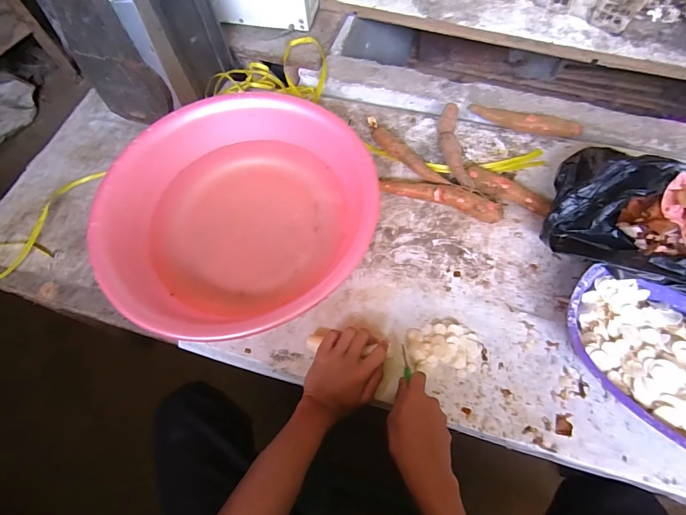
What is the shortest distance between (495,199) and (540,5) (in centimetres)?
47.9

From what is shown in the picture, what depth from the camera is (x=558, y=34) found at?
76.8 centimetres

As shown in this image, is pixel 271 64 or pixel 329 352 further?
pixel 271 64

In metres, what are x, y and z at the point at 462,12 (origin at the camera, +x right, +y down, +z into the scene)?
(0.250, -0.512, 0.785)

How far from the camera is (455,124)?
0.704 metres

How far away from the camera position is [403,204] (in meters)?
0.663

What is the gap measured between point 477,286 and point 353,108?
438 millimetres

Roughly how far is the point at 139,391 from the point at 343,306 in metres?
0.856

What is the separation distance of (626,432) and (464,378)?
0.213 m

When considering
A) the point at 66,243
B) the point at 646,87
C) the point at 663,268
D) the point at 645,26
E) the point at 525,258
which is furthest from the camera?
the point at 646,87

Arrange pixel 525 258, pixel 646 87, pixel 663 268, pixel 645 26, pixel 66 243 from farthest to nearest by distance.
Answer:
pixel 646 87 > pixel 645 26 > pixel 66 243 > pixel 525 258 > pixel 663 268

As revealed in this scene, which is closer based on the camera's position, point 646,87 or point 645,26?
point 645,26

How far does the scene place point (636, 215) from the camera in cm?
51.8

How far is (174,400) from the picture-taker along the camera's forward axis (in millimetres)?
622

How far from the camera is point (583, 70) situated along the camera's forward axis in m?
1.499

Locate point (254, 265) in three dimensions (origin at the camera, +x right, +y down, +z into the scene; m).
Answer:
(-0.149, 0.013, 0.631)

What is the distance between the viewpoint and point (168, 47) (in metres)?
0.650

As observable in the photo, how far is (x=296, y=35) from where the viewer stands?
0.803 metres

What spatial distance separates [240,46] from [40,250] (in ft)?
1.906

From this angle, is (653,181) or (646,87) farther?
(646,87)

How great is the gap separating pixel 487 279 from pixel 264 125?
47.0 cm

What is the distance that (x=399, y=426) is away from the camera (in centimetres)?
43.9

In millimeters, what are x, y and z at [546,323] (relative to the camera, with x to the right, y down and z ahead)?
(304, 98, 558)
